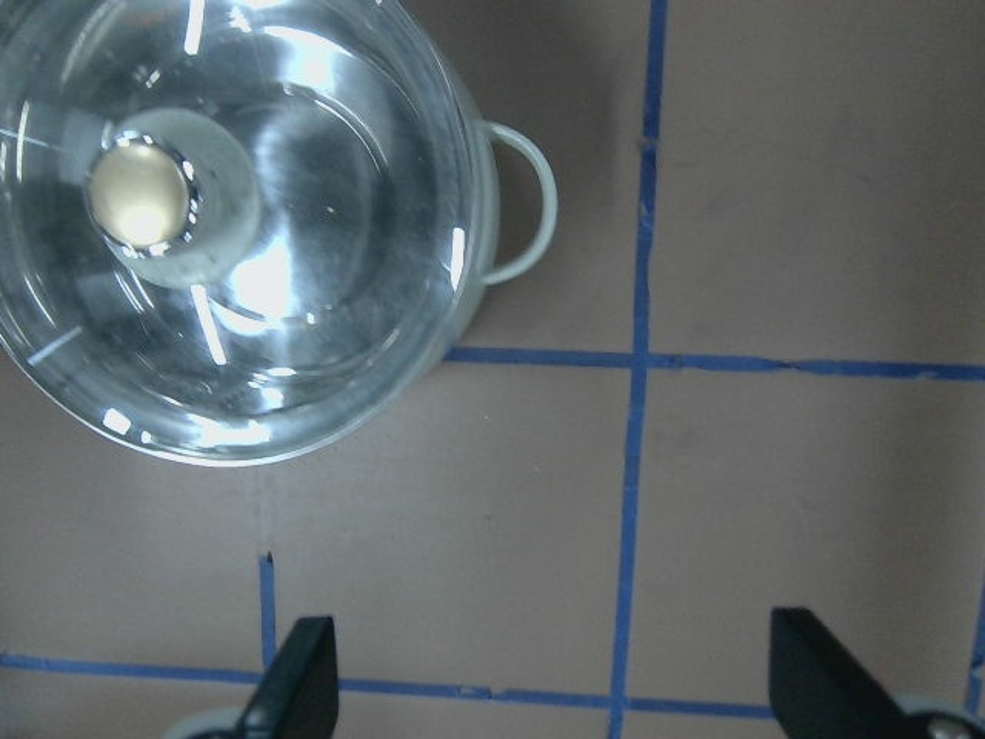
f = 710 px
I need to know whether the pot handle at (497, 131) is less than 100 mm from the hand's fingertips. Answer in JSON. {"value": false}
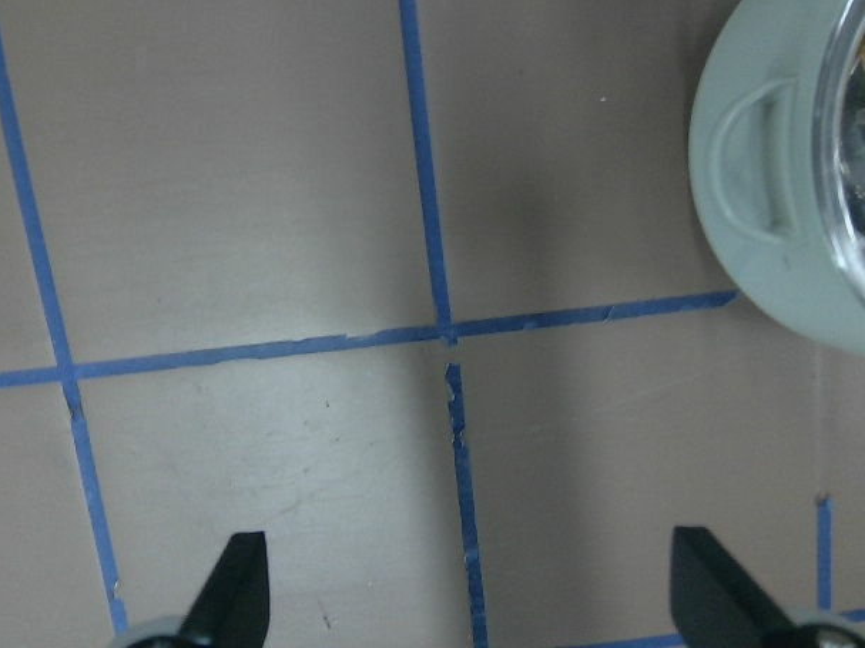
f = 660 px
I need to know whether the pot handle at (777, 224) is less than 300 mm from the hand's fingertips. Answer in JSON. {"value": true}
